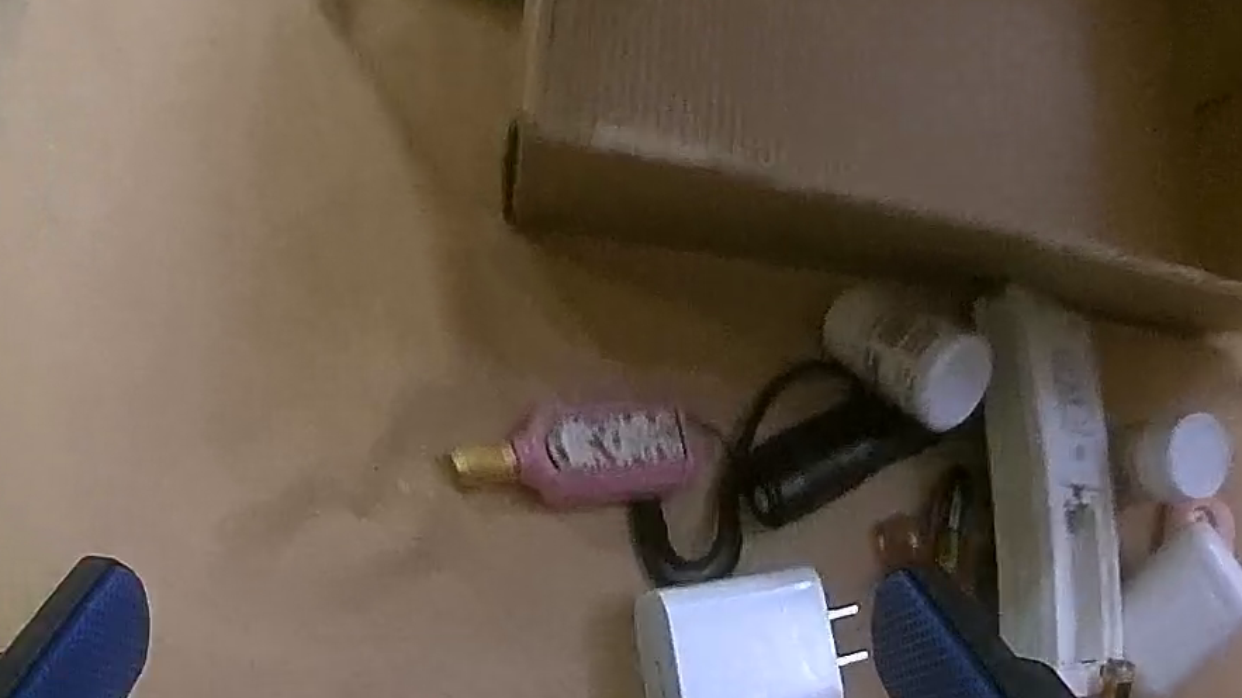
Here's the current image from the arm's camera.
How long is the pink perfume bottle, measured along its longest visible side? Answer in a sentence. The estimated length of the pink perfume bottle is 2.6in.
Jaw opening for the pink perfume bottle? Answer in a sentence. To fit around the pink perfume bottle, the fingers should spread 1.1in.
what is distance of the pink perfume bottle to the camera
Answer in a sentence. Measured from the camera, the pink perfume bottle is 8.7in away.
